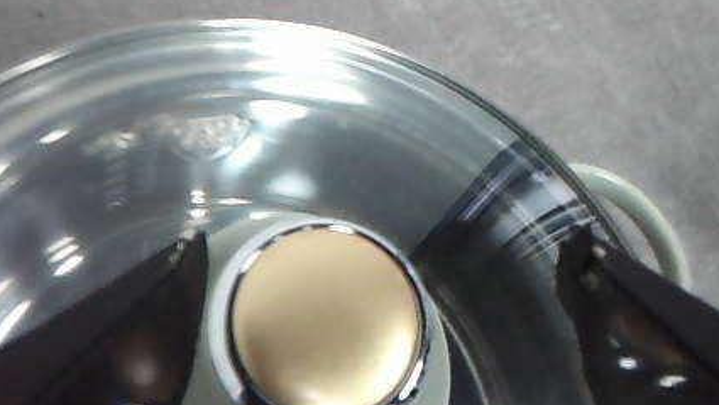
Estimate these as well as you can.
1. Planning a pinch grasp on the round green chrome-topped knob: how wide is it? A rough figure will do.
39 millimeters
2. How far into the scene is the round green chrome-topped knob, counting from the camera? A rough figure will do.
153 millimeters
